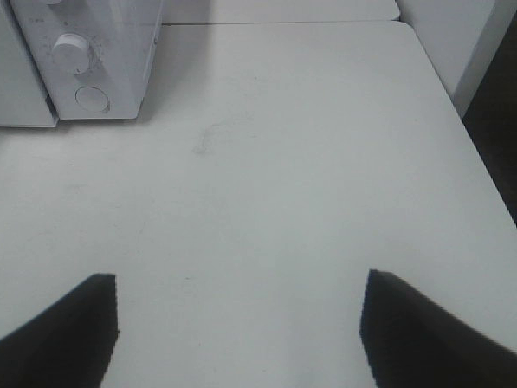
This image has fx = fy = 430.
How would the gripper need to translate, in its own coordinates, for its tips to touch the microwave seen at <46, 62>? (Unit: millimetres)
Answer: 199 millimetres left, then 34 millimetres up, then 387 millimetres forward
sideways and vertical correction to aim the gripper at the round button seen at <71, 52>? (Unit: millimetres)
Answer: 162 millimetres left, then 46 millimetres up
